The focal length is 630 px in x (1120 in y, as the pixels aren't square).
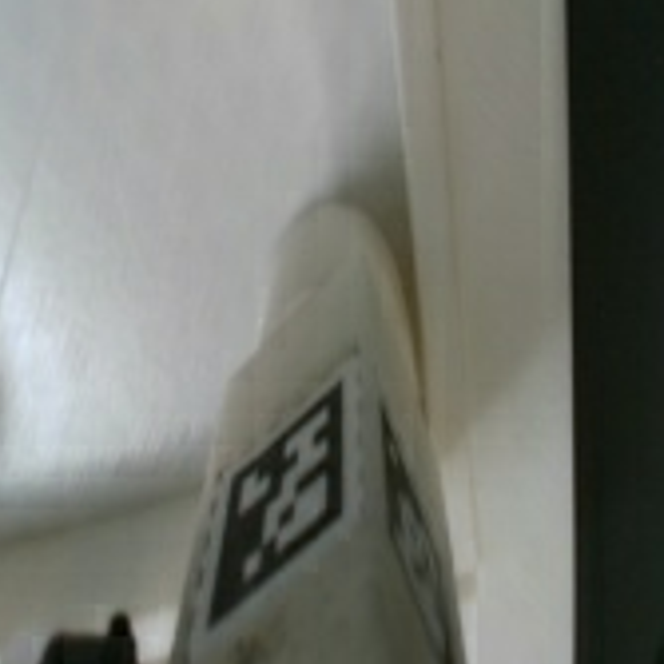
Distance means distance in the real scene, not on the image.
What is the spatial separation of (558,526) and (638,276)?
0.138 feet

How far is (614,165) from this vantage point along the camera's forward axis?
0.457ft

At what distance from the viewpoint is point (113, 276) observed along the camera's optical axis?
14.6 centimetres

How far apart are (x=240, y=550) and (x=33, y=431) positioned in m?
0.092

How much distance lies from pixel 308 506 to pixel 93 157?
82 millimetres

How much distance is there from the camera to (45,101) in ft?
0.447

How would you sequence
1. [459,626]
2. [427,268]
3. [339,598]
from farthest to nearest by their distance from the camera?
[427,268] > [459,626] > [339,598]

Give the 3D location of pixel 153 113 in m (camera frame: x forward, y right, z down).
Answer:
(0.136, -0.038, -0.026)

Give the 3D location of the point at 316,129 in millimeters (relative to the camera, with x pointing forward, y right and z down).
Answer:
(137, -3, -25)

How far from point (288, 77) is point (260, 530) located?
0.066 metres

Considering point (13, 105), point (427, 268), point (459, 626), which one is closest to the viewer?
point (459, 626)

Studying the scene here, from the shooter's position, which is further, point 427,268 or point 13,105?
point 13,105

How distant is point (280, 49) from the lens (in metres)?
0.133

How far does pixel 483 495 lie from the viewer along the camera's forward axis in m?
0.129

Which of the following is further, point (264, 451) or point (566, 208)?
point (566, 208)

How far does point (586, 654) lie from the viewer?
0.566ft

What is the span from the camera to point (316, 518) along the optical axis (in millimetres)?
80

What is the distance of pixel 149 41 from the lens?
0.133 m

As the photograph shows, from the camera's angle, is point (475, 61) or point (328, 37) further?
point (328, 37)

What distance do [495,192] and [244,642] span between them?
0.214ft

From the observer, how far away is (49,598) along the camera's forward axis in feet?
0.494

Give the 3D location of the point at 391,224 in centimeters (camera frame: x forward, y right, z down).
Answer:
(14.1, 1.3, -1.4)

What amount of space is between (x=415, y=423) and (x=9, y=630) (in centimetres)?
10.0
